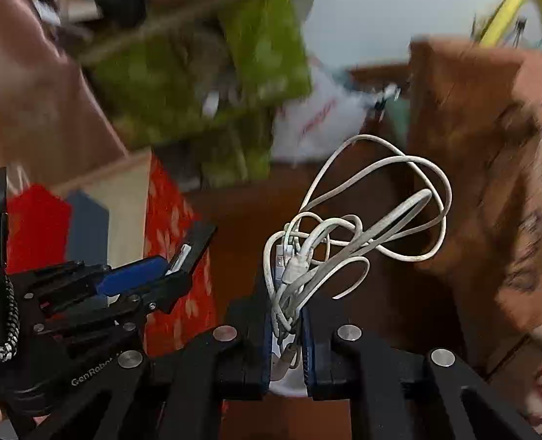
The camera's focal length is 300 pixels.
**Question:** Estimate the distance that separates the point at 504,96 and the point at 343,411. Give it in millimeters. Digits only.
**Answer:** 659

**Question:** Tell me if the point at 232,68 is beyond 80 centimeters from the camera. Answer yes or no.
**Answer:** No.

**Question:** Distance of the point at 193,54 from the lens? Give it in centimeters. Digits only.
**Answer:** 47.8

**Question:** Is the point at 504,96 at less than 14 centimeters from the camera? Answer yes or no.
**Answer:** No.

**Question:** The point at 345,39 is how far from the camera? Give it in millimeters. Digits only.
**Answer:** 915

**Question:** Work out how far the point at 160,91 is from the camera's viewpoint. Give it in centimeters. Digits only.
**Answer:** 52.1

